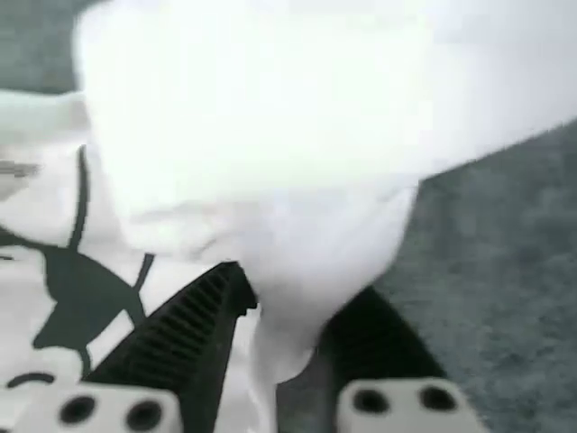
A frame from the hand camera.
Query: Depth of pixel (116, 254) from the viewer?
Result: about 140 millimetres
Query: Depth of pixel (456, 180) from the viewer?
Result: about 107 millimetres
Query: Depth of pixel (193, 290) from the viewer?
Result: about 111 millimetres
Query: Depth of pixel (285, 405) from the viewer?
Result: about 147 millimetres
Query: Depth of pixel (540, 291) from the viewer?
Result: about 122 millimetres
Query: Depth of pixel (308, 414) from the viewer?
Result: about 149 millimetres
